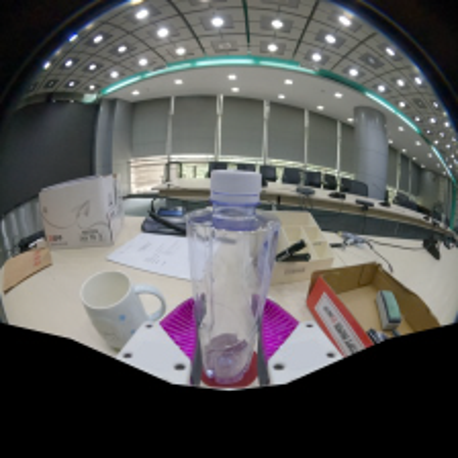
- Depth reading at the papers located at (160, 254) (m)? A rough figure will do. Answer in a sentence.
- As far as I can tell, the papers located at (160, 254) are 0.5 m from the camera.
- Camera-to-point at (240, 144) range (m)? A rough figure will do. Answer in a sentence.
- The estimated depth of the point at (240, 144) from the camera is 4.7 m.
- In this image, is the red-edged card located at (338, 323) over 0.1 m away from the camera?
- Yes.
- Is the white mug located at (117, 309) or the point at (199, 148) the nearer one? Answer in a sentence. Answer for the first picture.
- Between the point at (199, 148) and the white mug located at (117, 309), the nearer to the camera turns out to be the white mug located at (117, 309).
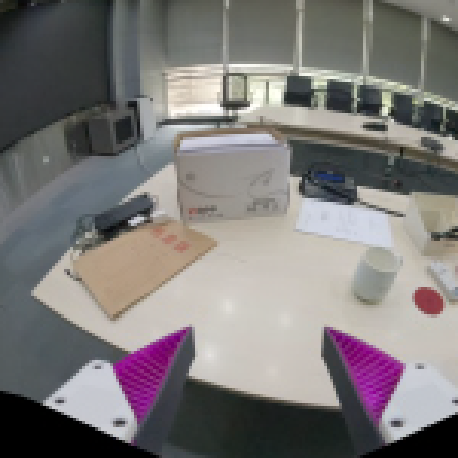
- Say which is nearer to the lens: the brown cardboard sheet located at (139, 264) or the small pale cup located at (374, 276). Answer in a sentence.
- In this photo, of the brown cardboard sheet located at (139, 264) and the small pale cup located at (374, 276), the one closer to the camera is the small pale cup.
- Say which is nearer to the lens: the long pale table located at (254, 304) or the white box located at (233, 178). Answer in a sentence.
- From the camera's viewpoint, the closer of the long pale table located at (254, 304) and the white box located at (233, 178) is the long pale table.
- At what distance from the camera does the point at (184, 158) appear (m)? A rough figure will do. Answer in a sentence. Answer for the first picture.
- The image puts the point at (184, 158) at a depth of 4.6 m.
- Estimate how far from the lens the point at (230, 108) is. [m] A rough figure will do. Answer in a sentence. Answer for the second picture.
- Seen from the camera, the point at (230, 108) lies at a depth of 4.6 m.
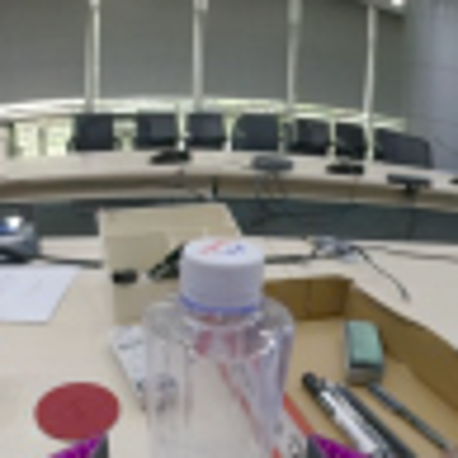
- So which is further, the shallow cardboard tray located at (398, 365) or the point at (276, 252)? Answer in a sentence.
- Looking at the shallow cardboard tray located at (398, 365) and the point at (276, 252), the one further back is the point at (276, 252).
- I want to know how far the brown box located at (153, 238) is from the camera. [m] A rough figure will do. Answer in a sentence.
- The brown box located at (153, 238) appears at a camera distance of 0.6 m.
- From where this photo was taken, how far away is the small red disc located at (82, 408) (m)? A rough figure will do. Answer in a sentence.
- Along the camera's viewing axis, the small red disc located at (82, 408) is 0.4 m out.
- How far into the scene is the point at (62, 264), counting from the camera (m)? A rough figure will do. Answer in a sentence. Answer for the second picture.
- The camera sees the point at (62, 264) at a depth of 0.7 m.
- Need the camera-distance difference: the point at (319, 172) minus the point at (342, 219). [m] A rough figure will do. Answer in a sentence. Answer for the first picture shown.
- The point at (319, 172) sits deeper in the scene than the point at (342, 219), by 1.4 m.
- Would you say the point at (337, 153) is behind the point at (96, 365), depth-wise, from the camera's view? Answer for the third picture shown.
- Yes.
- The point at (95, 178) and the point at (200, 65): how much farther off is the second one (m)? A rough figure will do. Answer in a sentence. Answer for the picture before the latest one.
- The depth gap between the point at (95, 178) and the farther point at (200, 65) is 1.5 m.
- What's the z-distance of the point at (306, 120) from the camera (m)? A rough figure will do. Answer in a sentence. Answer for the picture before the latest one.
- The scene depth at the point at (306, 120) is 1.9 m.
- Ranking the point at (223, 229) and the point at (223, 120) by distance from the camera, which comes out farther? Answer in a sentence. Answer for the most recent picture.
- For the point at (223, 229) versus the point at (223, 120), the deeper object is the point at (223, 120).
